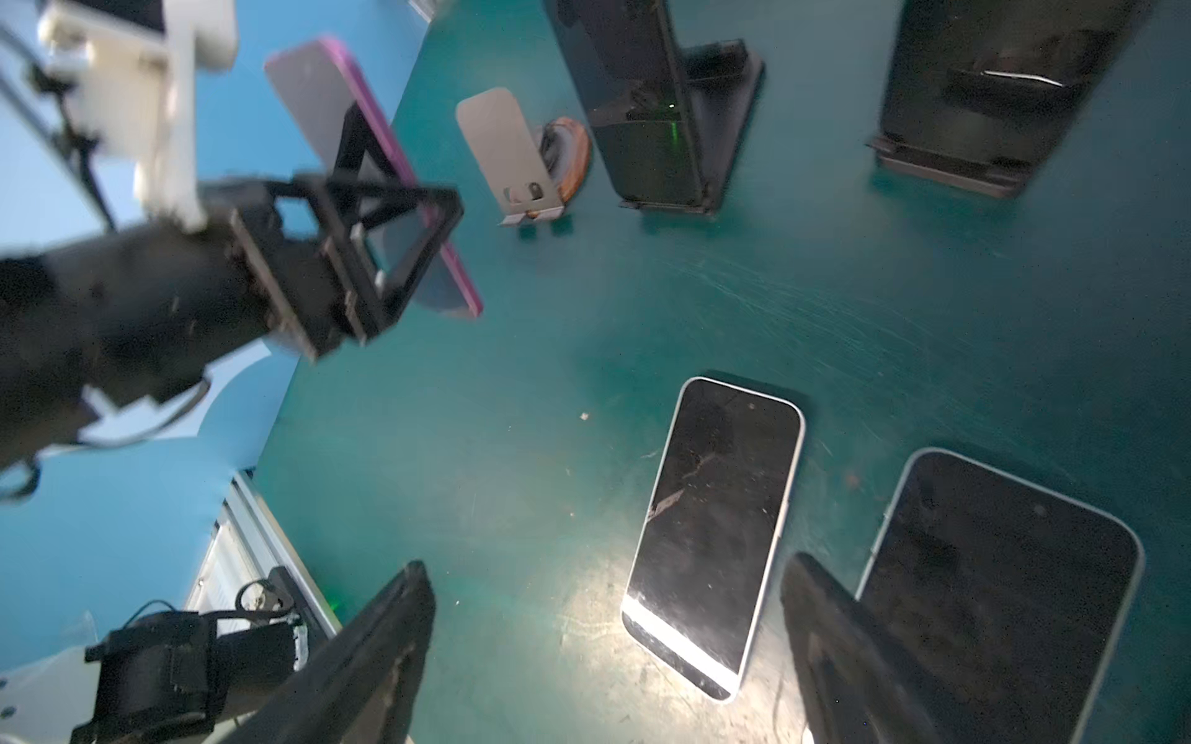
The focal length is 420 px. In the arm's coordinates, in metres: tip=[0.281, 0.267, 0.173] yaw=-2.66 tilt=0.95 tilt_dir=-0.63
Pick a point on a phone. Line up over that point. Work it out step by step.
Phone: at (734, 442)
Spot straight below the gripper: (754, 558)
Gap right in the picture ≈ -0.003 m
Gap up in the picture ≈ 0.057 m
Picture right, in the arm's axes = (cos(yaw), sin(yaw)) = (cos(-2.66), sin(-2.66)) = (-0.886, -0.463)
Picture up, in the arm's axes = (-sin(yaw), cos(yaw)) = (0.463, -0.886)
Move = gap right * picture right + gap up * picture up = -0.003 * (-0.886, -0.463) + 0.057 * (0.463, -0.886) = (0.029, -0.049) m
Target = tip + move = (0.281, 0.267) + (0.029, -0.049) = (0.310, 0.218) m
Distance to move = sqrt(0.029^2 + (-0.049)^2) = 0.057 m
Already lined up (within 0.02 m)? 0.057 >= 0.02, so no
